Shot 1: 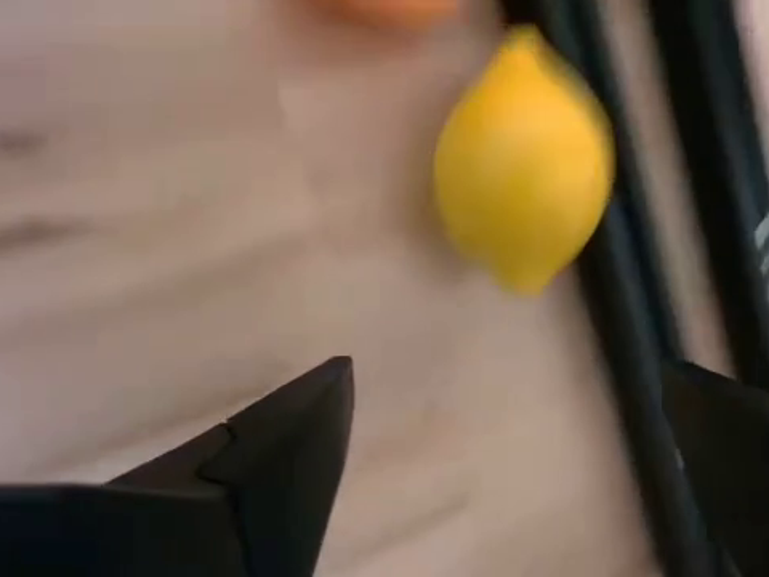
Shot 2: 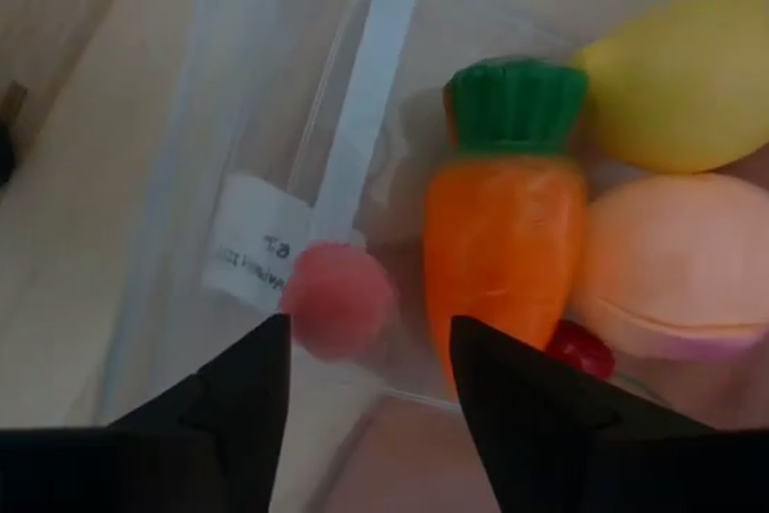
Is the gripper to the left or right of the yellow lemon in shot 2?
left
